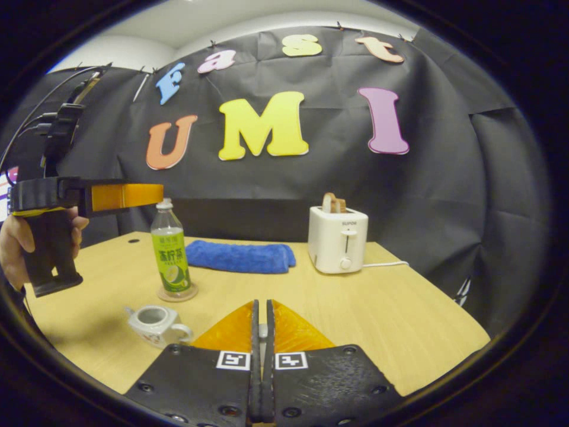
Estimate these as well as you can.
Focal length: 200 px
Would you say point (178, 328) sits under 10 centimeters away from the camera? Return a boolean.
False

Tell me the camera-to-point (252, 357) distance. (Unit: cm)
6.3 centimeters

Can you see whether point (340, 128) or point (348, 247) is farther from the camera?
Point (340, 128)

